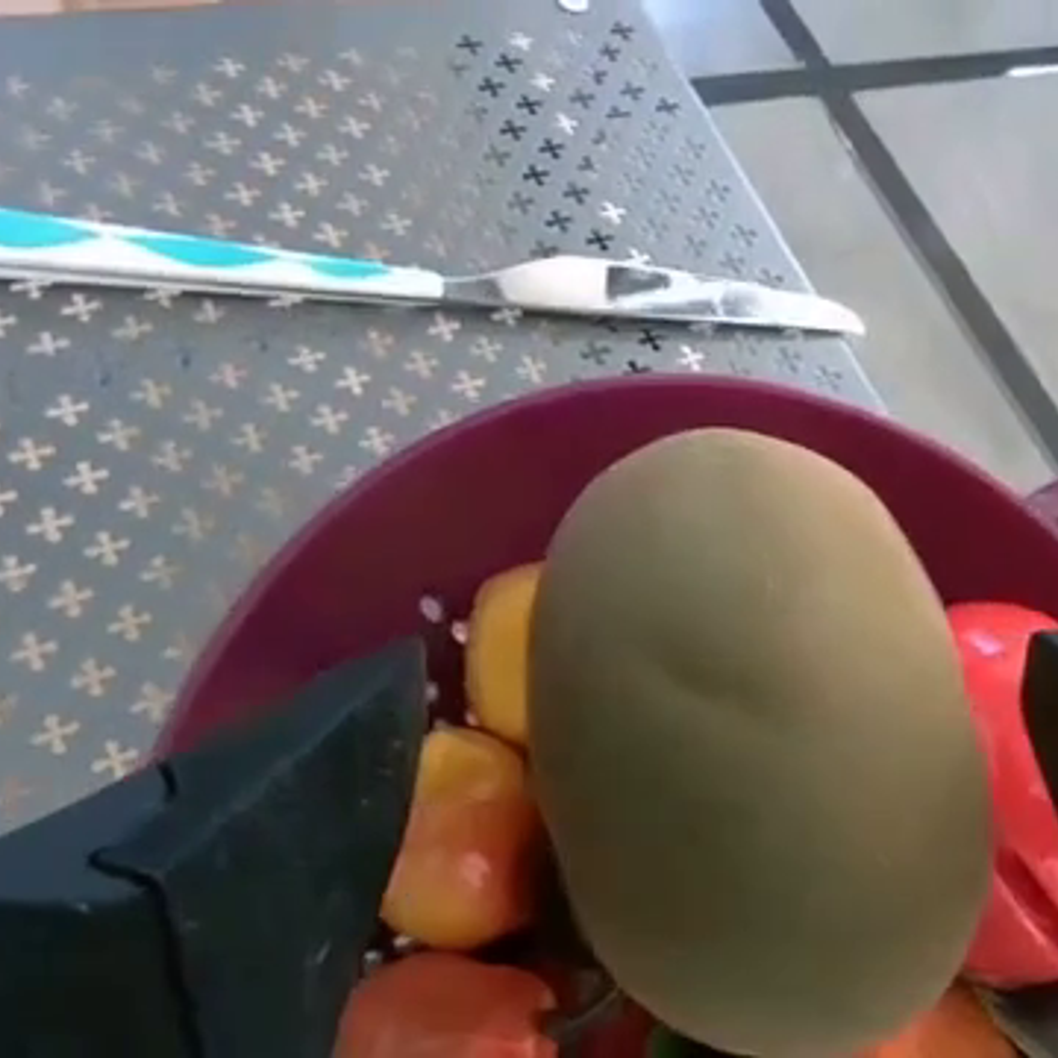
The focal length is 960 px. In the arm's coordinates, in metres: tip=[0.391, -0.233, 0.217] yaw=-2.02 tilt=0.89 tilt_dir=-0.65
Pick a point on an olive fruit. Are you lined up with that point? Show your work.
Olive fruit: at (739, 718)
Spot straight below the gripper: (749, 687)
Error right in the image: about -0.007 m
Error up in the image: about -0.009 m
Image right, in the arm's axes = (cos(yaw), sin(yaw)) = (cos(-2.02), sin(-2.02)) = (-0.434, -0.901)
Image up, in the arm's axes = (-sin(yaw), cos(yaw)) = (0.901, -0.434)
Move = error right * image right + error up * image up = -0.007 * (-0.434, -0.901) + (-0.009) * (0.901, -0.434) = (-0.005, 0.010) m
New position = tip + move = (0.391, -0.233) + (-0.005, 0.010) = (0.386, -0.223) m
Length of the move = sqrt((-0.005)^2 + 0.010^2) = 0.011 m
Lined up (within 0.02 m)? 0.011 < 0.02, so yes
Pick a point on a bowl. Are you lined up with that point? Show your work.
Bowl: at (407, 521)
Spot straight below the gripper: (749, 687)
Error right in the image: about -0.041 m
Error up in the image: about 0.028 m
Image right, in the arm's axes = (cos(yaw), sin(yaw)) = (cos(-2.02), sin(-2.02)) = (-0.434, -0.901)
Image up, in the arm's axes = (-sin(yaw), cos(yaw)) = (0.901, -0.434)
Move = error right * image right + error up * image up = -0.041 * (-0.434, -0.901) + 0.028 * (0.901, -0.434) = (0.043, 0.025) m
New position = tip + move = (0.391, -0.233) + (0.043, 0.025) = (0.434, -0.208) m
Length of the move = sqrt(0.043^2 + 0.025^2) = 0.050 m
Lined up (within 0.02 m)? 0.050 >= 0.02, so no
